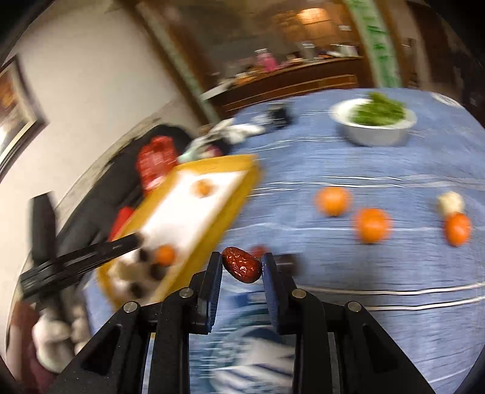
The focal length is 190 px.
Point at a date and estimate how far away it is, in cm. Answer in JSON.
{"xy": [242, 264], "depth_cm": 11.3}
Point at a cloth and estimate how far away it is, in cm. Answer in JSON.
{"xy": [364, 288], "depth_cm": 12.8}
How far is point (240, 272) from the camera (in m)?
0.111
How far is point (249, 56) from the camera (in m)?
1.048
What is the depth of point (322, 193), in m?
0.191
